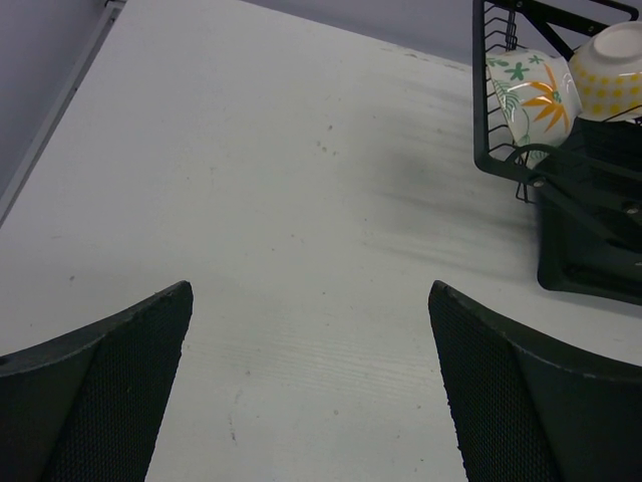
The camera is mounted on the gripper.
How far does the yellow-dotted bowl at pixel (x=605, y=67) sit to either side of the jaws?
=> 0.300 metres right
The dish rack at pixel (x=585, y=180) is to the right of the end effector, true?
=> Yep
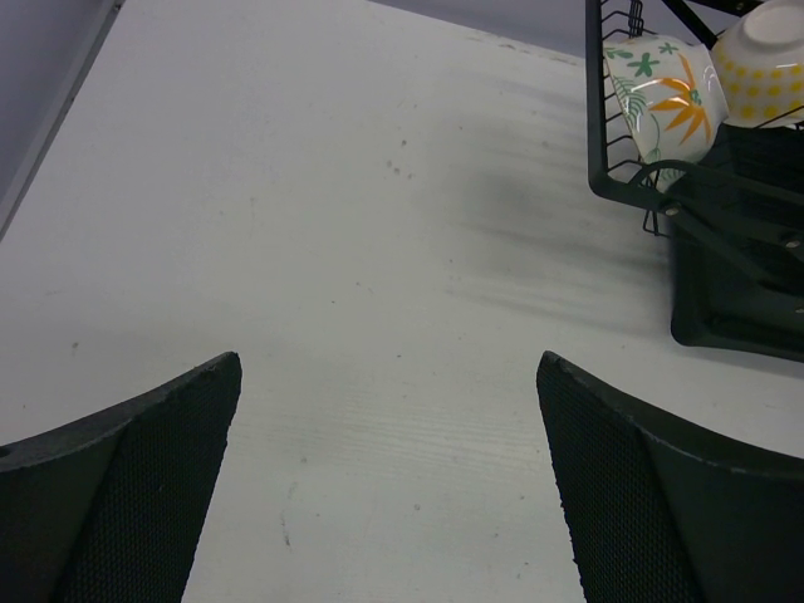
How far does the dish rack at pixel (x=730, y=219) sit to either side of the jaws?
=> 0.221 metres right
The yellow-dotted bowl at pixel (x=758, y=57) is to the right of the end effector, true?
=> Yep
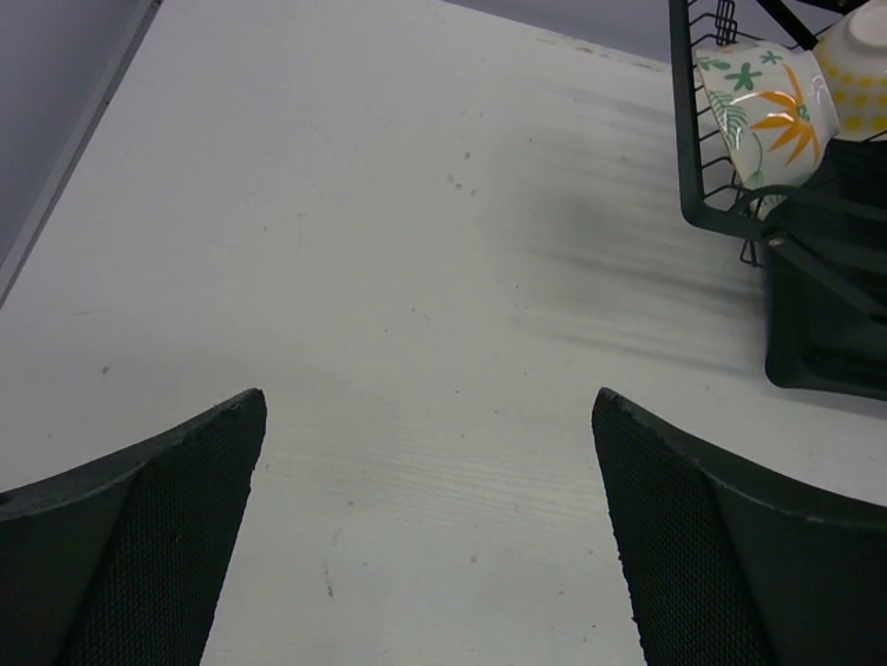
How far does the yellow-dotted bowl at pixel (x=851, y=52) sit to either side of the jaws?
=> 0.300 metres right
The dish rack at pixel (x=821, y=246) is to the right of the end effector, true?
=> Yep
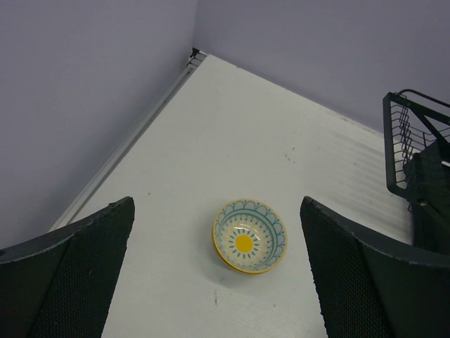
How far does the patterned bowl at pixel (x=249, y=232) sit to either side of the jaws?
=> 0.044 metres right
